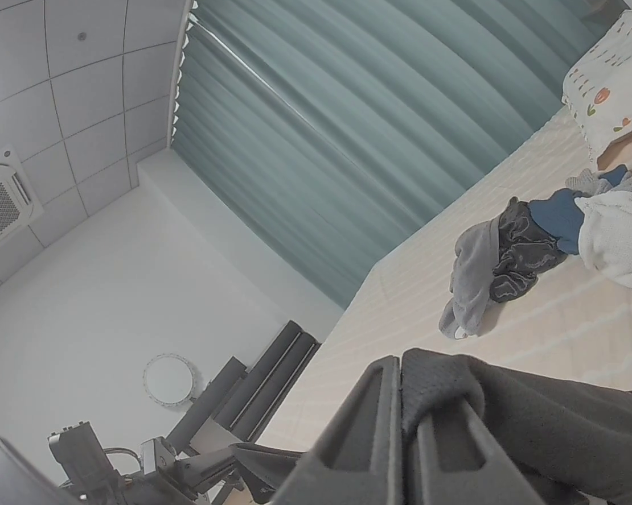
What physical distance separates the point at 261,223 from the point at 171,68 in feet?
5.780

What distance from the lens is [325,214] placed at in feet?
8.132

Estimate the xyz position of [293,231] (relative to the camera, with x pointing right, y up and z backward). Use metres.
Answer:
(-0.219, 0.196, -2.892)

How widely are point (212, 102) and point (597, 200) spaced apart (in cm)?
285.1

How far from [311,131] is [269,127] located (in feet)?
1.376

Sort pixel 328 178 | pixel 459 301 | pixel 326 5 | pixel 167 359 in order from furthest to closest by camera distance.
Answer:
pixel 167 359 → pixel 328 178 → pixel 326 5 → pixel 459 301

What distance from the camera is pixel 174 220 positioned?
3.271 meters

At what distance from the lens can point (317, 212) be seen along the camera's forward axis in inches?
99.31

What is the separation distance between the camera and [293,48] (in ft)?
5.469

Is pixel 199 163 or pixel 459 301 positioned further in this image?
pixel 199 163

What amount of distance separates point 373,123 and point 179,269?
8.446ft

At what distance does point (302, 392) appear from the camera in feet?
4.204

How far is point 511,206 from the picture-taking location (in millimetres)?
506

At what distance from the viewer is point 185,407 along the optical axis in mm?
2713

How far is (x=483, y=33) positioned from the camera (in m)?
1.005

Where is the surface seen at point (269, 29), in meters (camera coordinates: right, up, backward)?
(-0.395, 1.461, -1.679)

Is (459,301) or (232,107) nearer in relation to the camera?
(459,301)

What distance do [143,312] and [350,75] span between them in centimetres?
290.1

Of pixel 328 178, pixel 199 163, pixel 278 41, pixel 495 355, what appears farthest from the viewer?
pixel 199 163

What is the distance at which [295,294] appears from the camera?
3.211 metres

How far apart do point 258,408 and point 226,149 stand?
235.8 centimetres

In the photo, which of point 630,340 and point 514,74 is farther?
point 514,74

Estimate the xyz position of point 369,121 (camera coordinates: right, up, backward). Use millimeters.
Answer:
(312, 814, -1698)
